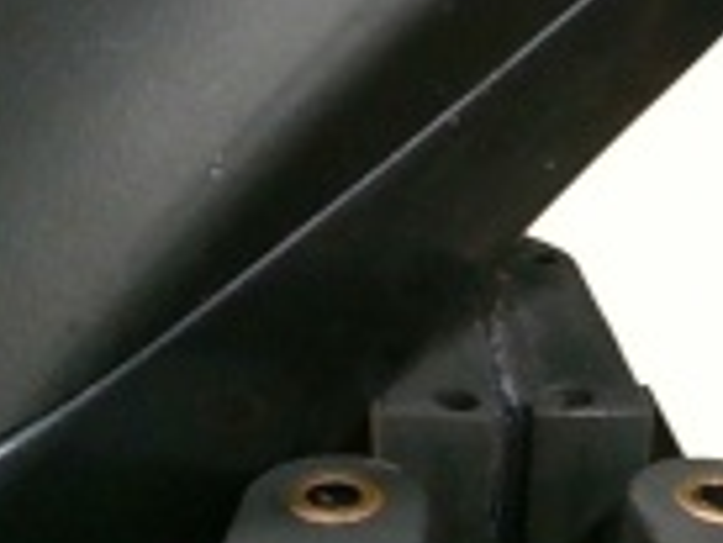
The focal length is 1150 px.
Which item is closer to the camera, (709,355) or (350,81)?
(350,81)

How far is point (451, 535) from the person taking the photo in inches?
3.24

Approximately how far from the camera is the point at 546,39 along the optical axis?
0.08 m

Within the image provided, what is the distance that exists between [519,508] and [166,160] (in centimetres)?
3.6

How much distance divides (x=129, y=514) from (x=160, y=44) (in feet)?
0.11

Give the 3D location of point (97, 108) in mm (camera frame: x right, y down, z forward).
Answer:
(-18, -11, 79)

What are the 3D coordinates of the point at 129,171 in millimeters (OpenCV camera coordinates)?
(-15, -7, 76)

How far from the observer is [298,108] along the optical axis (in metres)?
0.07

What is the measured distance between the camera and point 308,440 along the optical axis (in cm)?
8.5

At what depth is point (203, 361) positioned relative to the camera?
0.08 metres

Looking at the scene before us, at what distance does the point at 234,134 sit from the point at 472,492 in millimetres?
31

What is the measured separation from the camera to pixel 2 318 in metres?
0.08

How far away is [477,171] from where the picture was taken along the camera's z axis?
8.2 centimetres

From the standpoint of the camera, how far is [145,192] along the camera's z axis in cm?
7.5

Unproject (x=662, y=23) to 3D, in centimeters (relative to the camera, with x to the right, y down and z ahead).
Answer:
(2.2, -1.8, 8.4)

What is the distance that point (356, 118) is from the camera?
0.08 meters

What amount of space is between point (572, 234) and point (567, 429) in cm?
22.4

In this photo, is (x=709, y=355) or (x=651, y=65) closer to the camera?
(x=651, y=65)

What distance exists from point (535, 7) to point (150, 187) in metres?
0.03

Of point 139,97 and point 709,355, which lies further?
point 709,355

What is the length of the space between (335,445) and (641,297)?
0.674 feet
